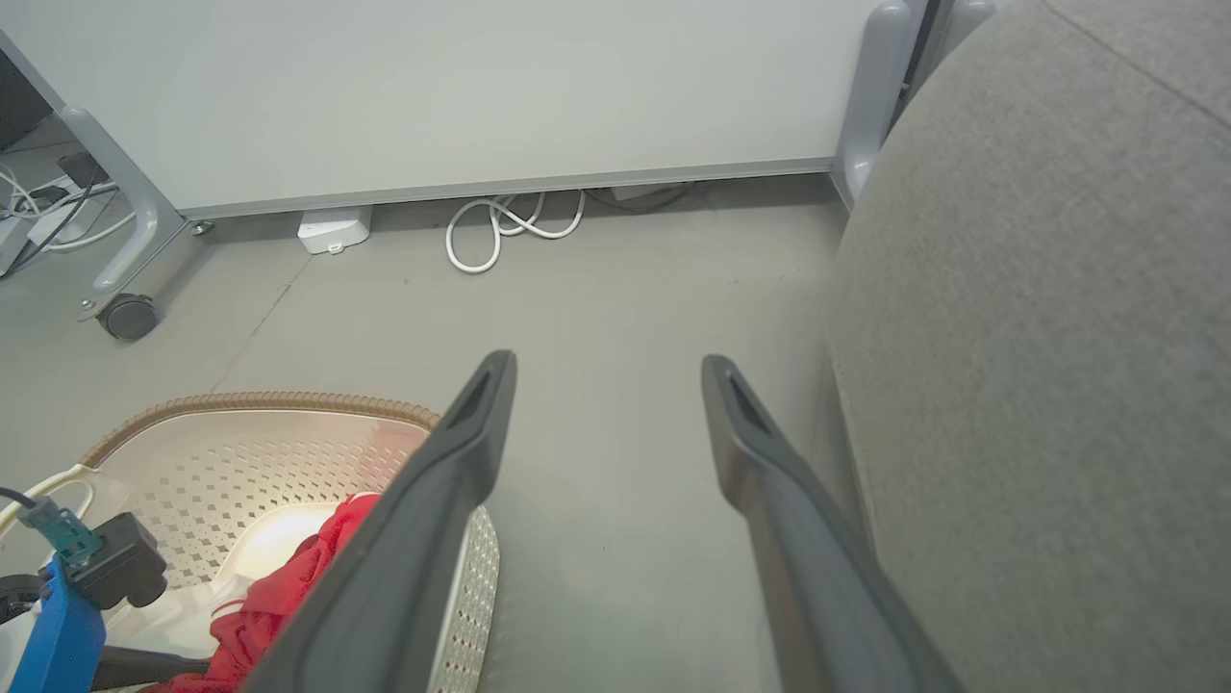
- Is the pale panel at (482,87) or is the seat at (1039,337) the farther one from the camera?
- The more distant is the pale panel.
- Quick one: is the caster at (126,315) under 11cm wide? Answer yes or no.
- Yes
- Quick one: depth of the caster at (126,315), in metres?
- Somewhere near 0.600m.
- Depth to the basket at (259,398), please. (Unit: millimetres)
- Maybe 324mm.
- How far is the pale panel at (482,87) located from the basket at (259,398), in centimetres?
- Estimated: 39.2cm.
